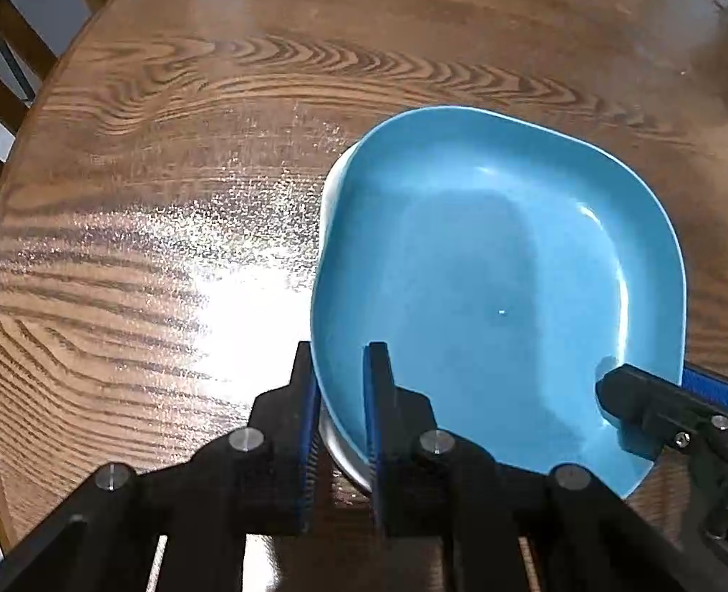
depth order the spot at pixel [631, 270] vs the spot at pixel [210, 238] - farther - The spot at pixel [210, 238].
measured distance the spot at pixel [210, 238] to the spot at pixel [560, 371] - 15 centimetres.
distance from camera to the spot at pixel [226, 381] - 16 centimetres.
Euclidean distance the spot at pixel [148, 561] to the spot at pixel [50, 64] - 40 centimetres.
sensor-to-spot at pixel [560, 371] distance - 14 centimetres.
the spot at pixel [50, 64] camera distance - 27 centimetres.
